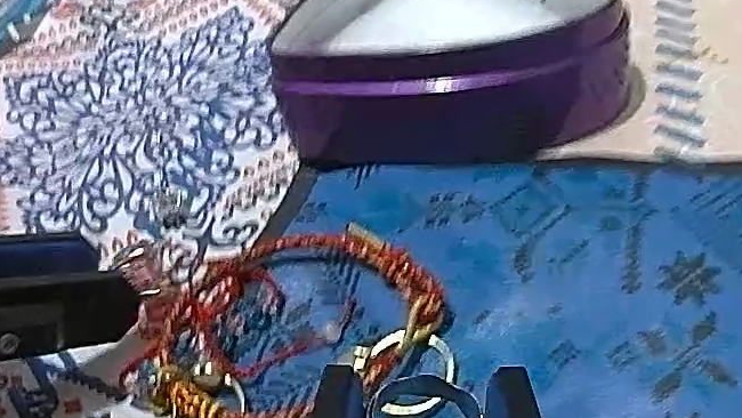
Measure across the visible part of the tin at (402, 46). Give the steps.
Actual size ≈ 9.6 cm
Opposite edges: (269, 51), (626, 38)
Size in the image = √((626 − 269)² + (51 − 38)²) = 357 px
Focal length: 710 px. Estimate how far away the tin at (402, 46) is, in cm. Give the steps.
Distance from the camera = focal length × actual size ÷ size in the image = 710 × 9.6 ÷ 357 = 19.1 cm
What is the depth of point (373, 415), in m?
0.144
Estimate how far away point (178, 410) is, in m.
0.153
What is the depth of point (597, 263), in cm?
15.3
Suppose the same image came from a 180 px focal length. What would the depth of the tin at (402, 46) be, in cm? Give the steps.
Distance from the camera = focal length × actual size ÷ size in the image = 180 × 9.6 ÷ 357 = 4.8 cm
